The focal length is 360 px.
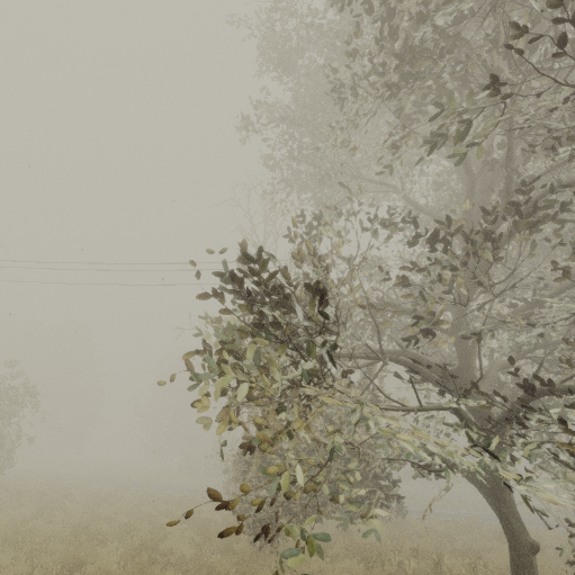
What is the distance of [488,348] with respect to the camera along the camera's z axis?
991 cm

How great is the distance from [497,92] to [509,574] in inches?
388

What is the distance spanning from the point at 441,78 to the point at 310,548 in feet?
20.3

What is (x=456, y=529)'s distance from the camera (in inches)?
581

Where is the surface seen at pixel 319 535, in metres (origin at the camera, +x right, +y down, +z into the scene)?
(0.24, 1.99, 2.80)

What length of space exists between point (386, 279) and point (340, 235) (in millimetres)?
1424

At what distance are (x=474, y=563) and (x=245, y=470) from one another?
5.57m

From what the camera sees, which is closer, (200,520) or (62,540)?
(62,540)

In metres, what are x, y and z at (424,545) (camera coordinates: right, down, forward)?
(3.93, 7.47, 10.27)

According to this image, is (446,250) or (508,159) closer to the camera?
(446,250)

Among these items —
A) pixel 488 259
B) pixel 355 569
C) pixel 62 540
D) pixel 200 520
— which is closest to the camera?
pixel 488 259

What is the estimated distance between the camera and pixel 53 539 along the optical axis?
765 centimetres

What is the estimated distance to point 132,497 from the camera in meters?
14.9

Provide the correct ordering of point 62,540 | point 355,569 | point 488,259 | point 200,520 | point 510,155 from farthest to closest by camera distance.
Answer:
point 200,520 > point 62,540 > point 355,569 > point 510,155 > point 488,259

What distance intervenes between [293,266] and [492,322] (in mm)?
9385

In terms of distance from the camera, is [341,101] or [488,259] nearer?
[488,259]
